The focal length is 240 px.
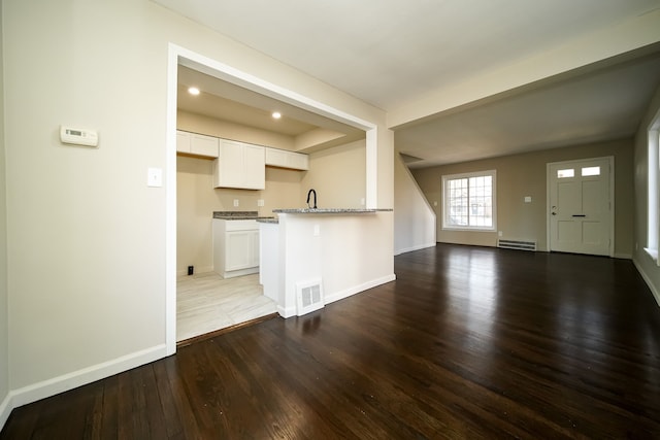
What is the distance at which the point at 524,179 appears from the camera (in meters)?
6.41

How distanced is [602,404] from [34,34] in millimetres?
3734

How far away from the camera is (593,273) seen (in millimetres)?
4023

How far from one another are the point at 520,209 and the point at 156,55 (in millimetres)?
7933

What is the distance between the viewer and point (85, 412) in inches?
50.9

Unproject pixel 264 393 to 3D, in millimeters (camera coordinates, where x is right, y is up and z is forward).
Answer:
(-382, -1011, 1428)

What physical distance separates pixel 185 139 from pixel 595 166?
27.5 ft

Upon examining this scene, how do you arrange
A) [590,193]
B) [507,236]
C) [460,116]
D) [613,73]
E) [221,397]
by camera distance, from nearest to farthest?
[221,397] < [613,73] < [460,116] < [590,193] < [507,236]

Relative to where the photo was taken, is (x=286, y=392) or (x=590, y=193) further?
(x=590, y=193)

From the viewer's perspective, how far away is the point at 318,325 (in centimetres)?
230

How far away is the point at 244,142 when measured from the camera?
173 inches

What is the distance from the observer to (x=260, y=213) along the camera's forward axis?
16.2 ft

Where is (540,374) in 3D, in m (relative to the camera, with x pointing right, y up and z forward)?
(1.35, -0.99, 1.57)

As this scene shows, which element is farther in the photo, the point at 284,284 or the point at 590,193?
the point at 590,193

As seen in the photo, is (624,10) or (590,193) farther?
(590,193)

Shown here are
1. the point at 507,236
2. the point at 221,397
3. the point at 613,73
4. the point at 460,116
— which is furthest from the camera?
the point at 507,236

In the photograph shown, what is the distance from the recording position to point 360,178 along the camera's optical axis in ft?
14.7

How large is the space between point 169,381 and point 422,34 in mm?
3174

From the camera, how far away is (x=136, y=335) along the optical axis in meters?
1.68

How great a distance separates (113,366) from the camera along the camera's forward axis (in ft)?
5.22

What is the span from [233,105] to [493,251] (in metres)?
6.55

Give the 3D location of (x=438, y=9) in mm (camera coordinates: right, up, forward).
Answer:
(798, 1544, 1795)

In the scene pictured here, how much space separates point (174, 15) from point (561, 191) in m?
7.91
